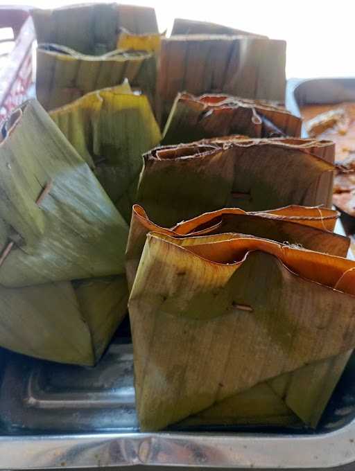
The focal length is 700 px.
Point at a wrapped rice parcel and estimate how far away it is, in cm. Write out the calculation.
Location: (286, 386)
Edges: (234, 209), (292, 425)
Apparent size = sqrt((292 - 234)^2 + (425 - 209)^2) = 224 px
Actual size ≈ 12.0 cm
Distance from the camera = focal length * actual size / apparent size = 700 * 12.0 / 224 = 37.5 cm
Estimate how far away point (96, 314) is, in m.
0.436
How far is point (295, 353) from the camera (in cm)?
36.6
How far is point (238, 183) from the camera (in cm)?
42.7
